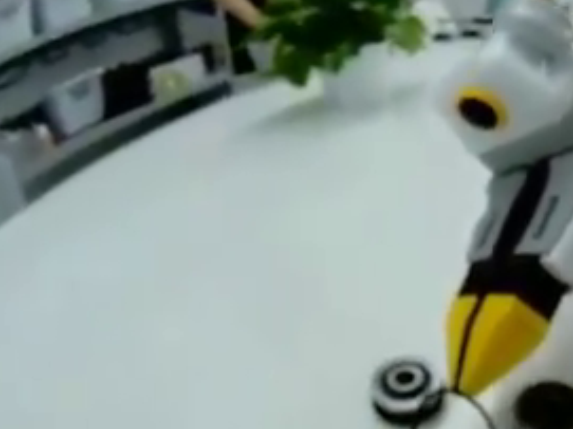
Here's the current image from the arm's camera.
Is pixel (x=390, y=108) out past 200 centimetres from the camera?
No.
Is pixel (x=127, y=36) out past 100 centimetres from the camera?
Yes.
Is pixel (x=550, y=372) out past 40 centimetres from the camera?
No.
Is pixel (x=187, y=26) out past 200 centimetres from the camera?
Yes.
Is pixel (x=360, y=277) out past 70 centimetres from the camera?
No.
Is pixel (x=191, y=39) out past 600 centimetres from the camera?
No.
